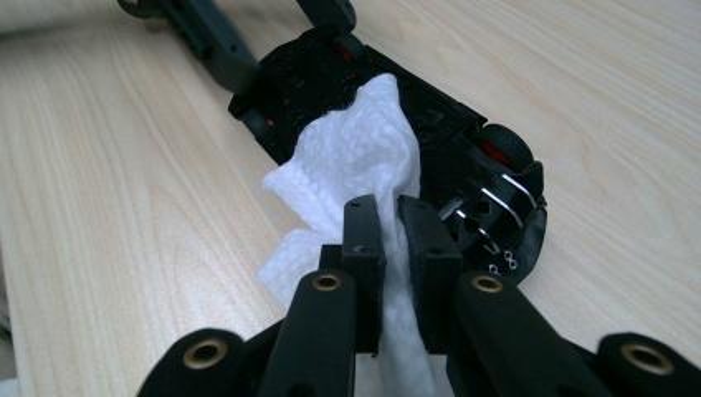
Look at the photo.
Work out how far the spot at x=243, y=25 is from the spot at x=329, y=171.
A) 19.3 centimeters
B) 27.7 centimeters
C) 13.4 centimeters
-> A)
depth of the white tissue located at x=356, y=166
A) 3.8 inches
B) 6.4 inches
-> A)
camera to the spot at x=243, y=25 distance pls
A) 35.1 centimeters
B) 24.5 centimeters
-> B)
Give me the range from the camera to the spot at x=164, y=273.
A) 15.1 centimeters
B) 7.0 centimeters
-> A)
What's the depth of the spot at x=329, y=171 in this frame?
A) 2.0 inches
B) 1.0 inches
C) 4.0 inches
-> C)
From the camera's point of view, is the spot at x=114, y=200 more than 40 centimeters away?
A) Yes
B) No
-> B)
